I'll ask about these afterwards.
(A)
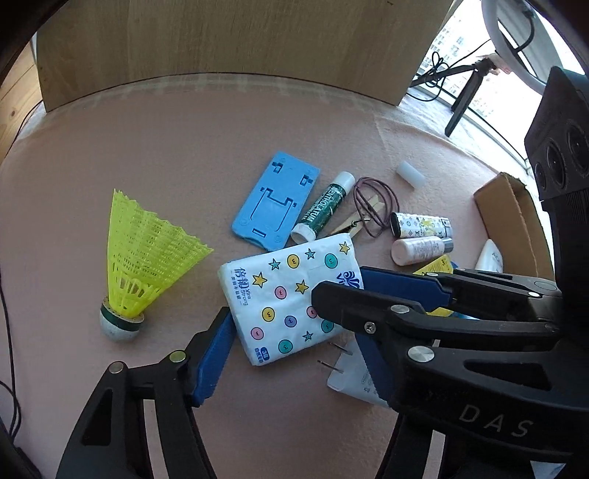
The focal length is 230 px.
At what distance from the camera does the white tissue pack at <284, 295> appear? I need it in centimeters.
approximately 11.1 centimetres
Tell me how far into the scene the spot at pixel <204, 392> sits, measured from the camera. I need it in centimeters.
approximately 6.6 centimetres
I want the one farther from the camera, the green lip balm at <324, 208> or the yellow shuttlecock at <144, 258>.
the green lip balm
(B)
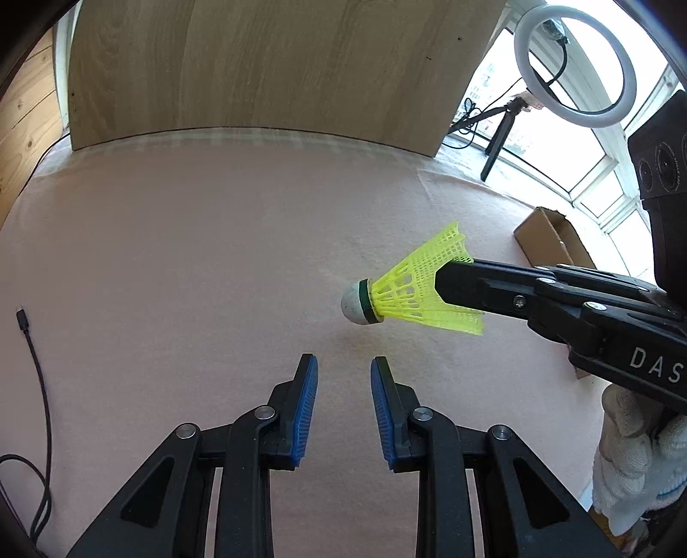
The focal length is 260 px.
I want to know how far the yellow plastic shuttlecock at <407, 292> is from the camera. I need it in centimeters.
approximately 12.4 centimetres
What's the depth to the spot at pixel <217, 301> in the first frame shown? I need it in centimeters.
approximately 12.8 centimetres
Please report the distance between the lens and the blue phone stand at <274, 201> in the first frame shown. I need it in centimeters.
approximately 15.2 centimetres
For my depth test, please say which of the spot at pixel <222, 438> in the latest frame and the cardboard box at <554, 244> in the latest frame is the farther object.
the cardboard box at <554, 244> in the latest frame
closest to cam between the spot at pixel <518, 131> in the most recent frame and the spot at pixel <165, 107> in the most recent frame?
the spot at pixel <165, 107> in the most recent frame
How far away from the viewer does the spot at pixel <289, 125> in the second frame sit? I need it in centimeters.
approximately 28.1 centimetres
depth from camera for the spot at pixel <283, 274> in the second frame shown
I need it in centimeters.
approximately 18.7 centimetres
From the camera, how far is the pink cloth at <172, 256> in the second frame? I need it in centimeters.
approximately 16.3 centimetres
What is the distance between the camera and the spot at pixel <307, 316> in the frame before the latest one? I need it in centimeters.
approximately 11.3 centimetres
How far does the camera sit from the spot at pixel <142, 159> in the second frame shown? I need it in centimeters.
approximately 19.3 centimetres
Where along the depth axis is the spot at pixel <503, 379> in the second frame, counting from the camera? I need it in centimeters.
approximately 20.8 centimetres
